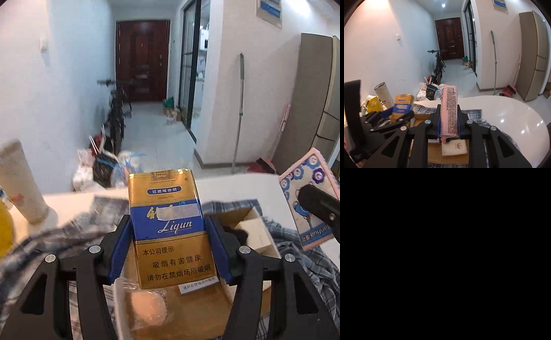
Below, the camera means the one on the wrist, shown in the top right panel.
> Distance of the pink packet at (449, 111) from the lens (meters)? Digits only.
0.097
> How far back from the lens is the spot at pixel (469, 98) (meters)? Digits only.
0.410
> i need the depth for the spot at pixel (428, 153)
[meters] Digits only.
0.193
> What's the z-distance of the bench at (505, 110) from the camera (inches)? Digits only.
11.6
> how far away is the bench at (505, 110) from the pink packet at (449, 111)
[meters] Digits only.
0.352
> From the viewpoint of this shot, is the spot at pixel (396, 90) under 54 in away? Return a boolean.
true
